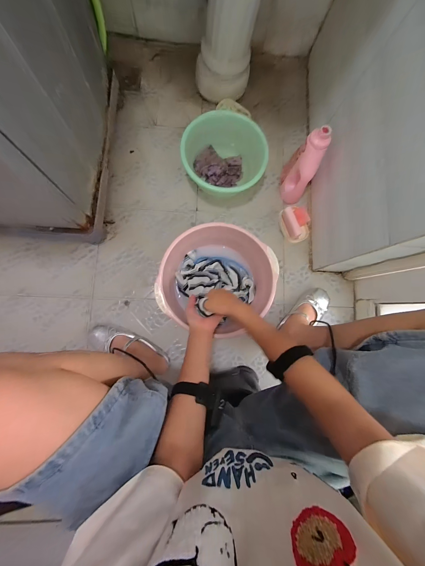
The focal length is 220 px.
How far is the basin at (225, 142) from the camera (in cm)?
69.9
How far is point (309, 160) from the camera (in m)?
0.636
